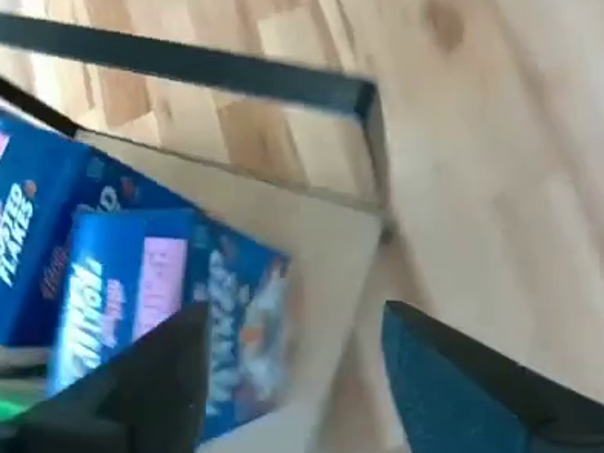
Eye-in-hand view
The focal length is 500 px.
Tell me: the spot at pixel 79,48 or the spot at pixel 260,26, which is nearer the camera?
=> The spot at pixel 79,48
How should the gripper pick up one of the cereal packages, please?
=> Grip its sides gently to avoid crushing it.
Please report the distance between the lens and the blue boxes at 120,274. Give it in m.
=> 0.139 m
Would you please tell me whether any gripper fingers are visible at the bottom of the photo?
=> Yes, dark gripper fingers are visible along the bottom of the photo.
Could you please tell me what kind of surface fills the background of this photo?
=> The background is a light brown wooden surface with a visible grain pattern.
